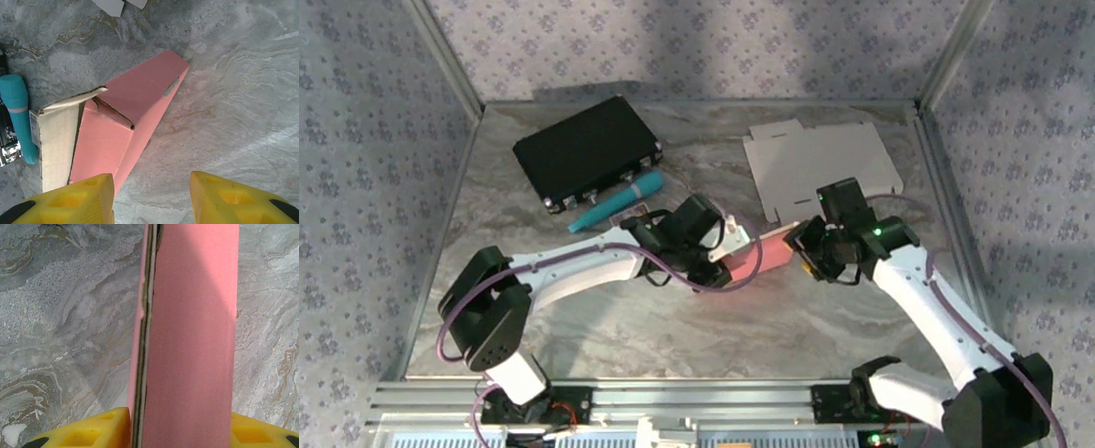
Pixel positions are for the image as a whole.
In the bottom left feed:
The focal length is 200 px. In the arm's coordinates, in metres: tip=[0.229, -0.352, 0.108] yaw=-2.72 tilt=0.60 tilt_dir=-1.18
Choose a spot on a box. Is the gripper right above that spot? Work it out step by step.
Box: pixel (190, 324)
Spot straight below the gripper: (165, 418)
Gap right in the picture ≈ 0.007 m
Gap up in the picture ≈ 0.037 m
Picture right, in the arm's axes = (cos(yaw), sin(yaw)) = (cos(-2.72), sin(-2.72)) = (-0.912, -0.409)
Picture up, in the arm's axes = (-sin(yaw), cos(yaw)) = (0.409, -0.912)
Move = gap right × picture right + gap up × picture up = 0.007 × (-0.912, -0.409) + 0.037 × (0.409, -0.912) = (0.009, -0.037) m
Target = tip + move = (0.229, -0.352) + (0.009, -0.037) = (0.238, -0.389) m
Length of the move = √(0.009² + (-0.037)²) = 0.038 m
Lined up (within 0.02 m)? 0.038 ≥ 0.02, so no
